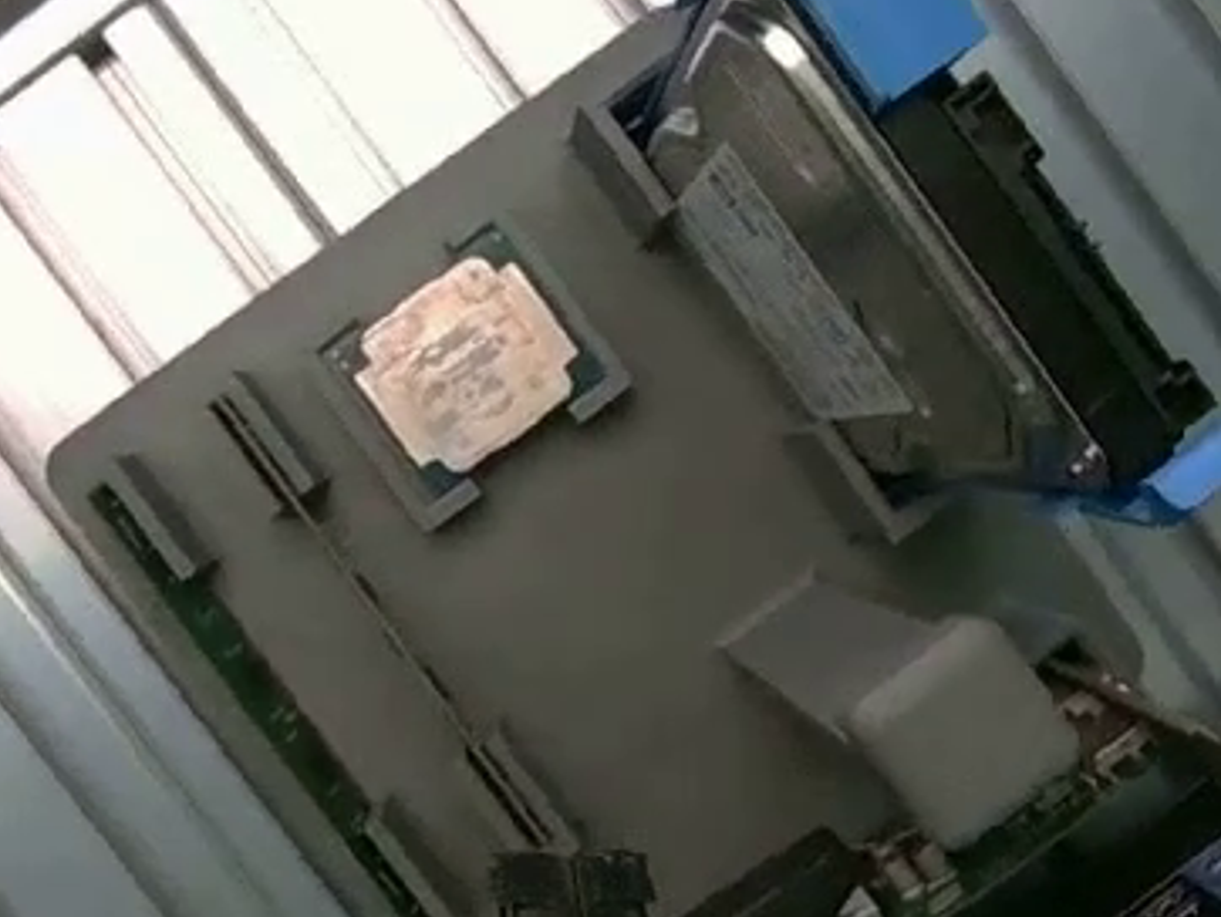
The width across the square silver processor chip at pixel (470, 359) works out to 49 millimetres.
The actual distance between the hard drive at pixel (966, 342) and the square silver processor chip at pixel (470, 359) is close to 148 millimetres.
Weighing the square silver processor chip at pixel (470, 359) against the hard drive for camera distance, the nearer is the hard drive.
